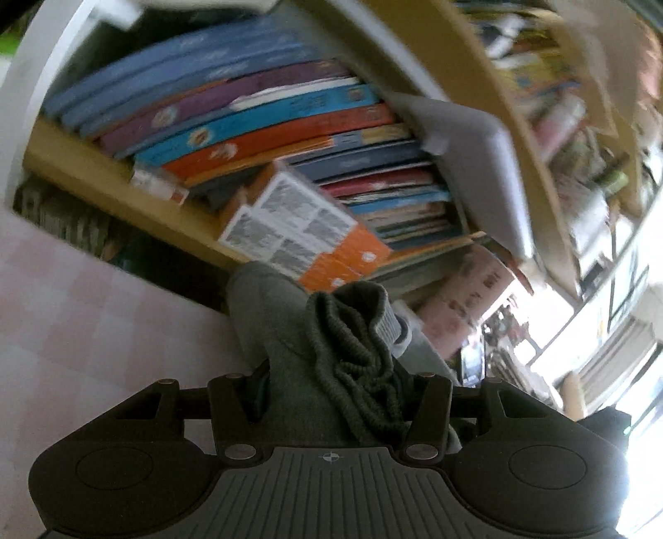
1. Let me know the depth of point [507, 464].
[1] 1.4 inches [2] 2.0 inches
2
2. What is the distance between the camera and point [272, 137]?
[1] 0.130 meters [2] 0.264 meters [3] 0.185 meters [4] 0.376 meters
2
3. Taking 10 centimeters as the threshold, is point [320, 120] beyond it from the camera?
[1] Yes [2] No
1
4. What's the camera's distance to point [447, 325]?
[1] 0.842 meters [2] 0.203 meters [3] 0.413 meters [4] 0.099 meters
3
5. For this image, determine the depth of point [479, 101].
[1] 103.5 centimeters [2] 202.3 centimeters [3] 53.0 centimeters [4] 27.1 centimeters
4
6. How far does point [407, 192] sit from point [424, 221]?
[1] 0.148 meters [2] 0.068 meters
2
